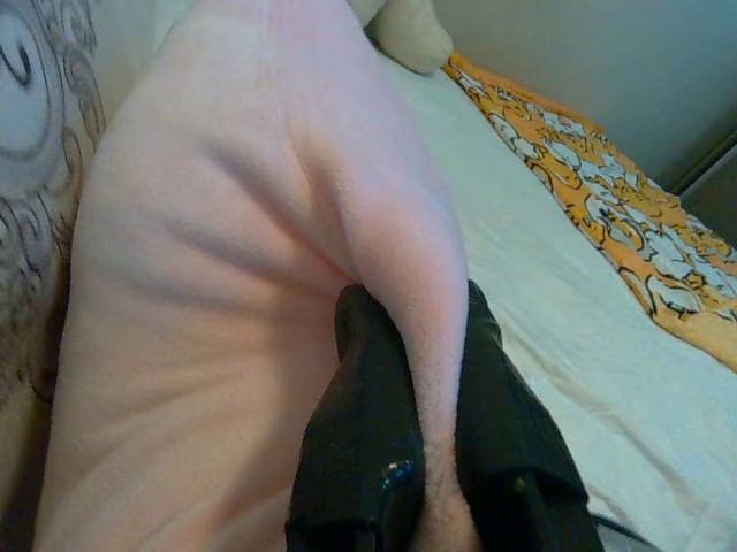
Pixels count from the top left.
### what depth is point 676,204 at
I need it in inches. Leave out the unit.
51.4

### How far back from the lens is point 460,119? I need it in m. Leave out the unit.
0.921

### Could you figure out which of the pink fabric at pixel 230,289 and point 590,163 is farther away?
point 590,163

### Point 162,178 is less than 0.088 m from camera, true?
no

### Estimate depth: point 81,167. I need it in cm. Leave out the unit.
14.9

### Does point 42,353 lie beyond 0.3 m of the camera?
no

